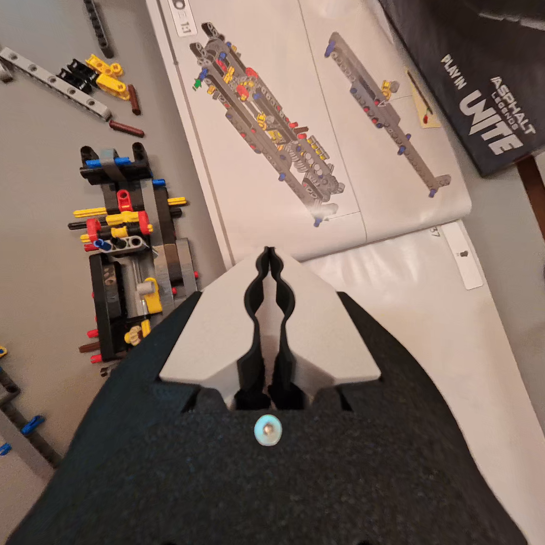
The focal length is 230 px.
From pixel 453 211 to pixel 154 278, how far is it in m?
0.224

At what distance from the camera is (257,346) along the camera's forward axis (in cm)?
7.3

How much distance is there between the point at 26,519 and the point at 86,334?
0.419 feet

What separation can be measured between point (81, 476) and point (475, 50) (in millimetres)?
303

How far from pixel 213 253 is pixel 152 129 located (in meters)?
0.110

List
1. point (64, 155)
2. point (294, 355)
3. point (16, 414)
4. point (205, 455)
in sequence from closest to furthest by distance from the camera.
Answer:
point (205, 455) → point (294, 355) → point (16, 414) → point (64, 155)

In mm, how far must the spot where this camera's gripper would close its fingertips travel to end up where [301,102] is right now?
112

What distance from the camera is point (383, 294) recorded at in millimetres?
171

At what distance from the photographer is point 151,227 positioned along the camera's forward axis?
14.3cm

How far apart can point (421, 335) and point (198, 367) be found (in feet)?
0.551

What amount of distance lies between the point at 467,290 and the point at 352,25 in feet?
0.735

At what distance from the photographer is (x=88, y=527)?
38 millimetres

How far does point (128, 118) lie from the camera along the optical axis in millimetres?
176

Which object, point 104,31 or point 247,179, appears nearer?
point 247,179

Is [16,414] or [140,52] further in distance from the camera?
[140,52]

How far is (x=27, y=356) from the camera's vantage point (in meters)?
0.145

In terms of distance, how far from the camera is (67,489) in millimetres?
45

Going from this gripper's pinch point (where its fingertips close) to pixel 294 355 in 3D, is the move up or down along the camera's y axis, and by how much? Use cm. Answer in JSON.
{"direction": "down", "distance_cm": 4.1}

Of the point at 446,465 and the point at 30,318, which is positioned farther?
the point at 30,318

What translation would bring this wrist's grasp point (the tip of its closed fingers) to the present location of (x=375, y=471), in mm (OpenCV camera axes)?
(20, 53, -109)

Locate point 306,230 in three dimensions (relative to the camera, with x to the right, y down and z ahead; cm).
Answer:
(2.4, -3.0, 16.0)

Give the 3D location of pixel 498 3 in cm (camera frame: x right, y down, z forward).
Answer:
(14.7, -17.5, 14.9)

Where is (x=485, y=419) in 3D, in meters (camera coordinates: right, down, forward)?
(0.154, 0.106, 0.165)

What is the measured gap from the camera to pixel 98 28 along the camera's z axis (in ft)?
0.586

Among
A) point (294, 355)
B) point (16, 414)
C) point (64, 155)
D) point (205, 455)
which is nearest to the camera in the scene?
point (205, 455)

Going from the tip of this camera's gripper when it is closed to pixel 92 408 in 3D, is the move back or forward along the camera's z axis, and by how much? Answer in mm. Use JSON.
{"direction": "back", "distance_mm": 95}

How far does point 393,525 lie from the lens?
0.038 m
